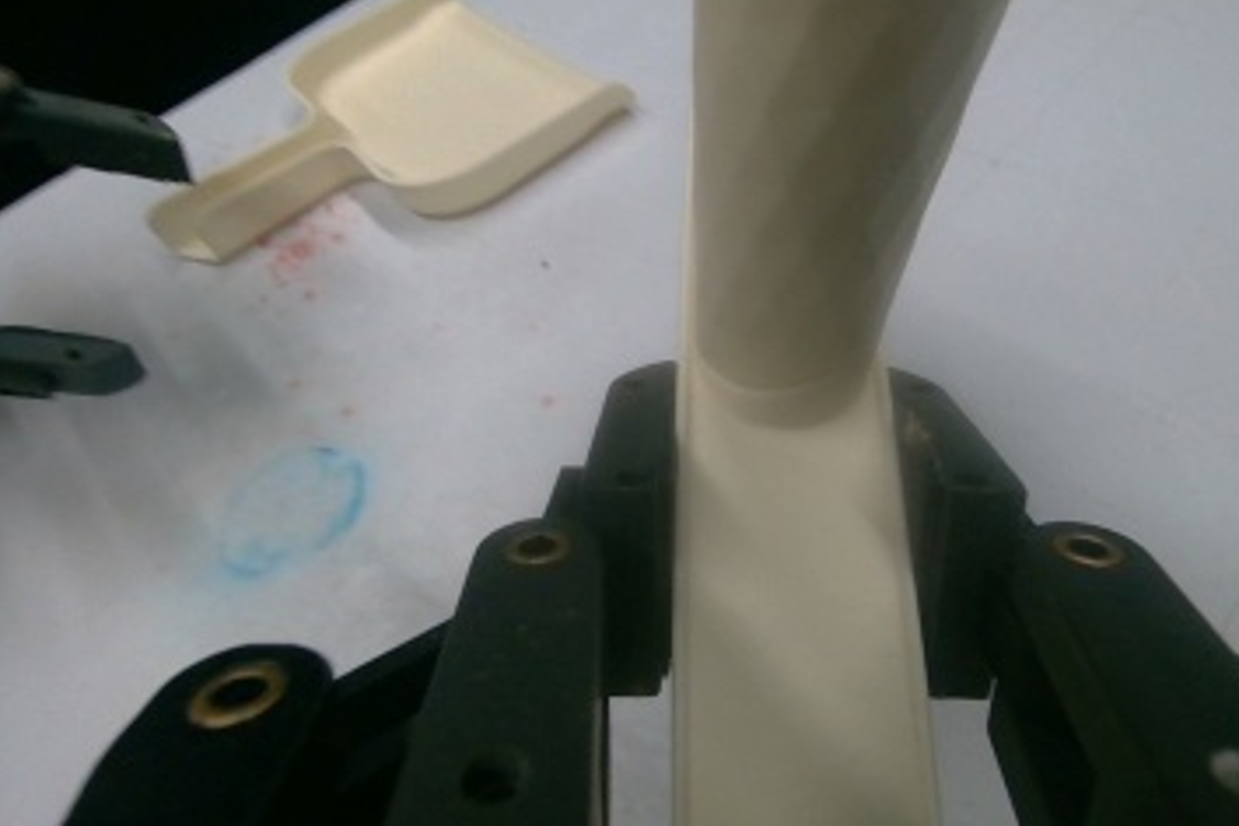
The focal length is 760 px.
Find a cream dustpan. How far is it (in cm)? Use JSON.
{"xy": [449, 110], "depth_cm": 34.6}
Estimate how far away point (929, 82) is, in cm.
6.6
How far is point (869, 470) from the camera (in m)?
0.091
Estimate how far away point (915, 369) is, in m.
0.216
